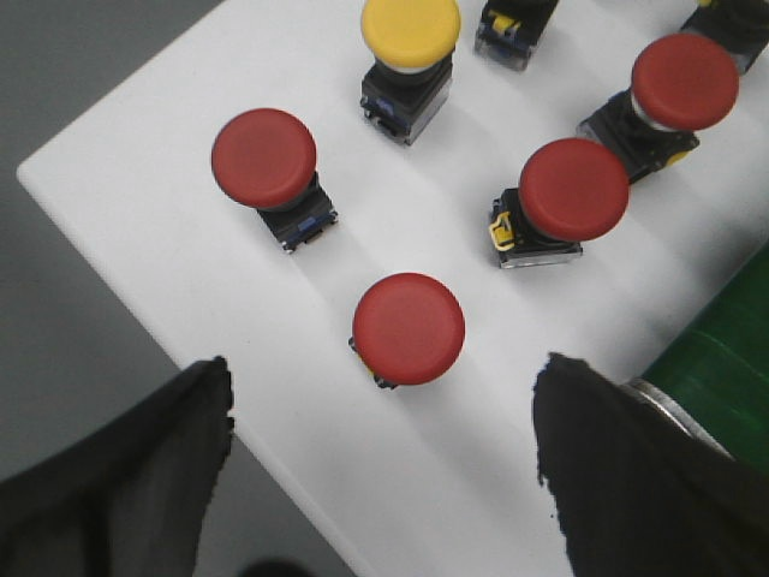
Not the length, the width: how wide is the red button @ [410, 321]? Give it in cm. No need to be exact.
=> 4 cm
